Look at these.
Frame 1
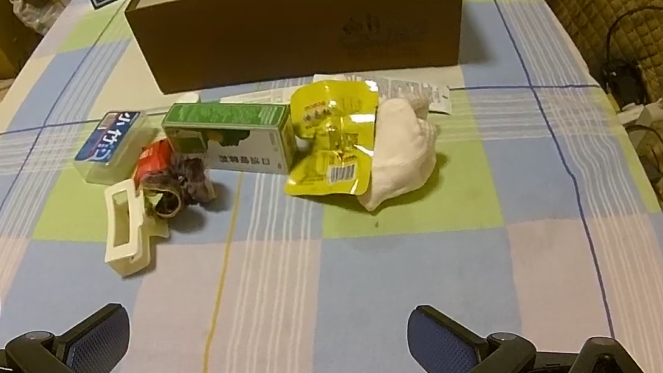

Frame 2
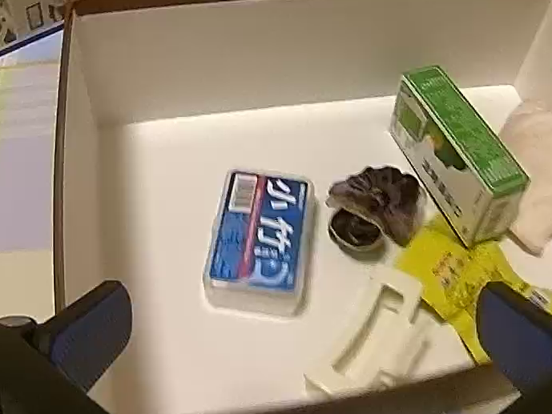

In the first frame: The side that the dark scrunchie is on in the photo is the left.
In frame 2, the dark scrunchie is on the right.
